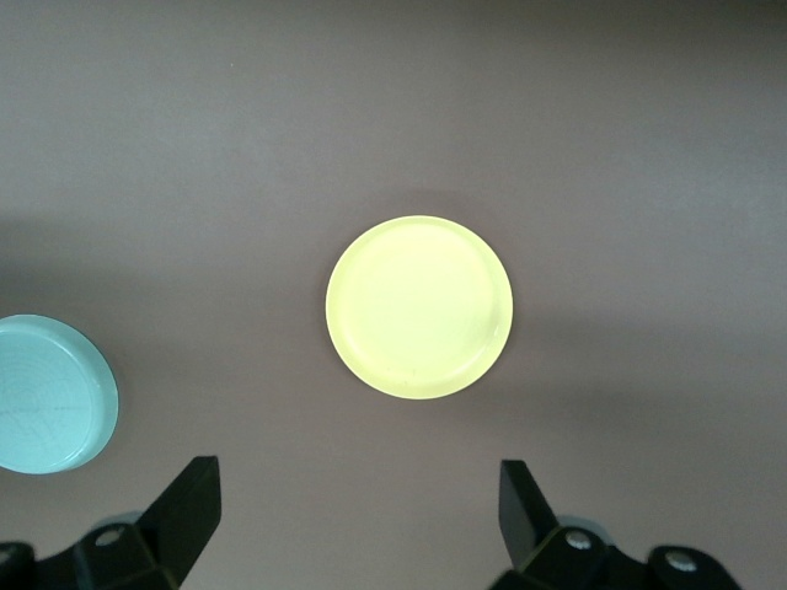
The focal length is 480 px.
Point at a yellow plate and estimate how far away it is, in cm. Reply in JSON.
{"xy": [419, 301], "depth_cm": 48.5}
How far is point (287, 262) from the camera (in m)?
0.490
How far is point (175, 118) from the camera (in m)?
0.476
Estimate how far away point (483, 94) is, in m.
0.460
